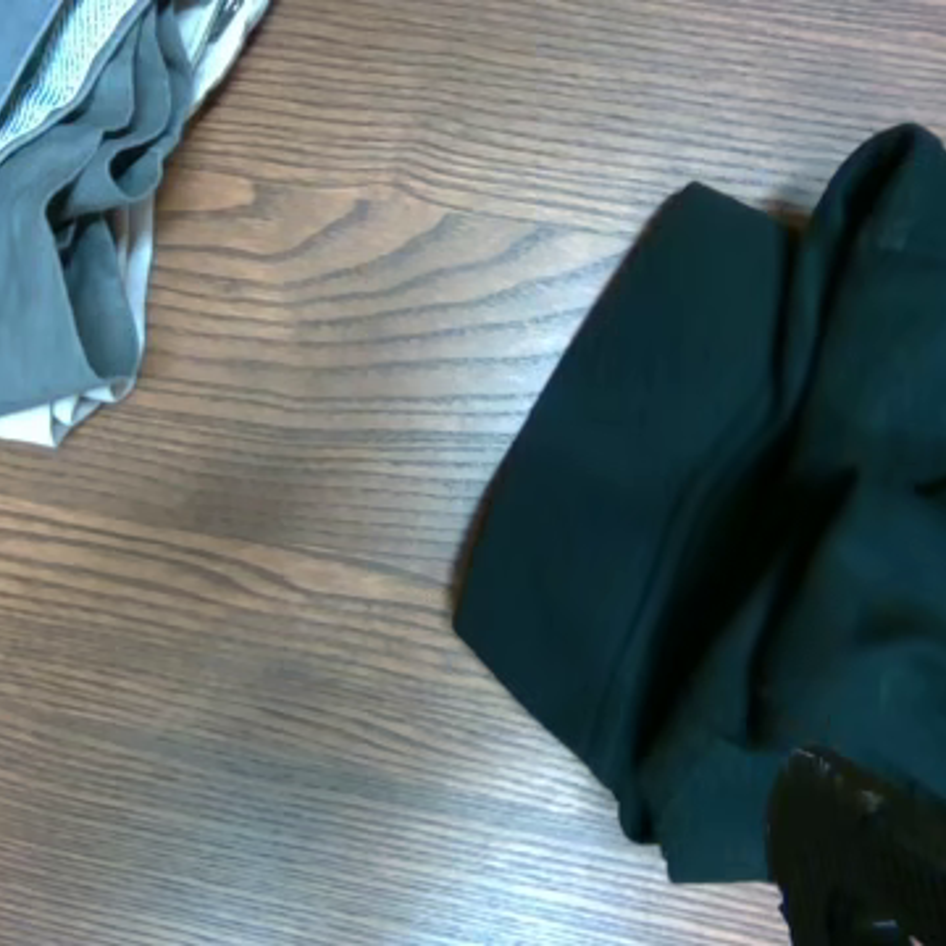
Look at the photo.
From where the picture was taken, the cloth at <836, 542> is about 0.217 m away.
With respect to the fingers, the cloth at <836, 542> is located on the right.
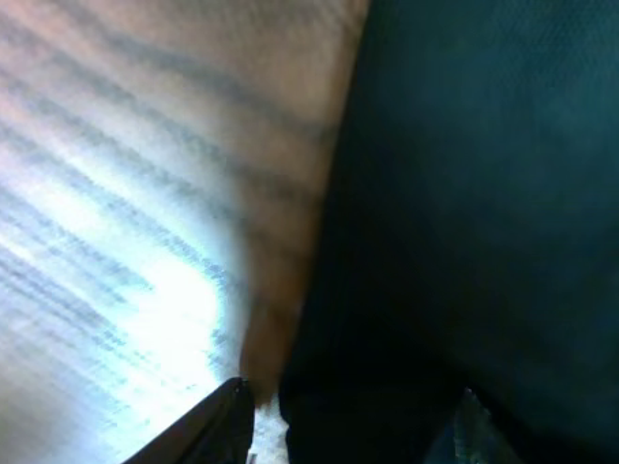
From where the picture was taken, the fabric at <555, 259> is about 0.087 m away.
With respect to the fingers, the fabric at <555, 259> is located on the right.
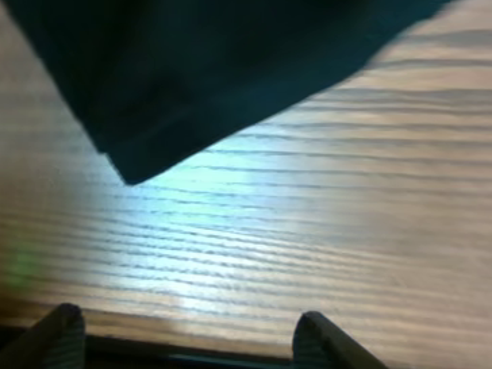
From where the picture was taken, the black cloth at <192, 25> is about 0.143 m away.
